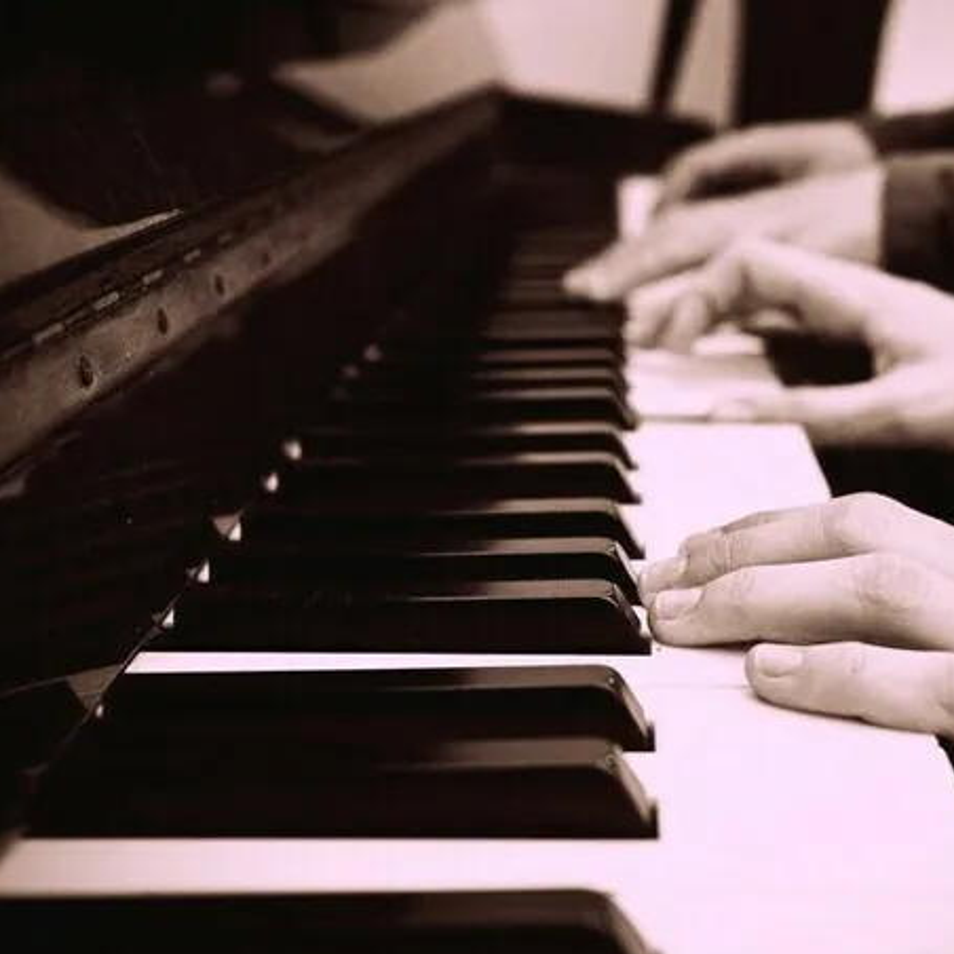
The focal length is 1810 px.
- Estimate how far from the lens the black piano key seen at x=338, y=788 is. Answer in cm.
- Roughly 27.2cm.
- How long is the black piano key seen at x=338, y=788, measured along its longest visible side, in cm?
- Roughly 9.3cm.
